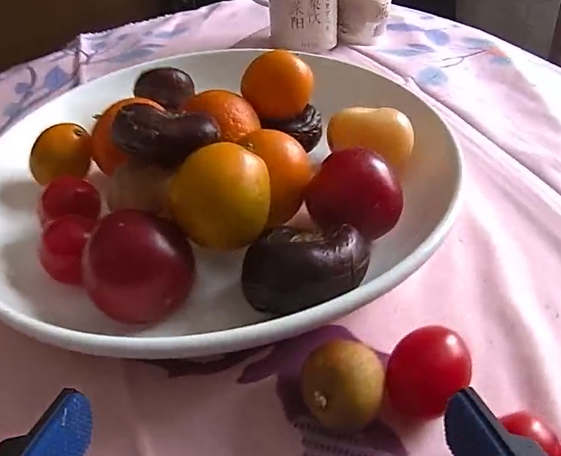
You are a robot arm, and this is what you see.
distance from the surface at <248, 55> to the surface at <279, 219> is roughly eighteen centimetres
The distance from the camera to the surface at <215, 287> comes out to seventeen centimetres.
From where the picture was taken, the surface at <248, 55> is about thirty centimetres away.
